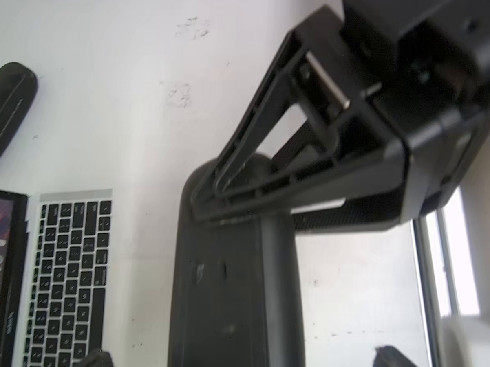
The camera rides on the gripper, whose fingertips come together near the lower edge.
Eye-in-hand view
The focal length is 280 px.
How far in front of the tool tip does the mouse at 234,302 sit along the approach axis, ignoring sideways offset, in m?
0.016 m
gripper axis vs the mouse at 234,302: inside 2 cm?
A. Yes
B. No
A
